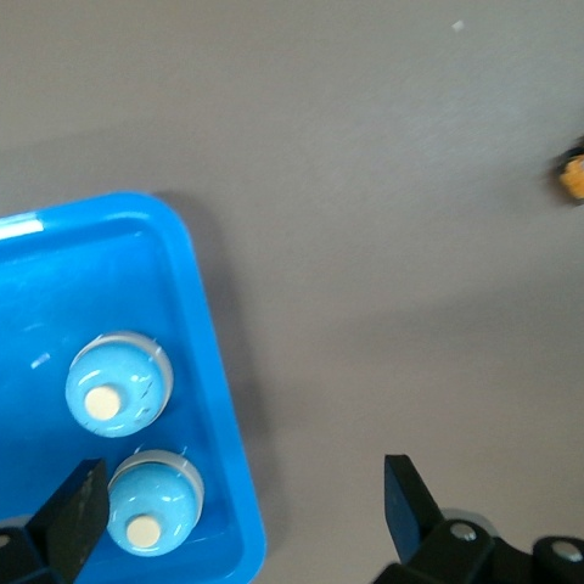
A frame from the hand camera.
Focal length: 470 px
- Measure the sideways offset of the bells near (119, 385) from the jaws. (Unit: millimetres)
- The left/right gap between the gripper fingers and the bells near (119, 385) measures 78 mm to the left.
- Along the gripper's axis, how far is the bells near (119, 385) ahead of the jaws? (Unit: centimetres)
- In the pointing direction, the distance still to close between the jaws and the bells near (119, 385) is 10.6 cm.
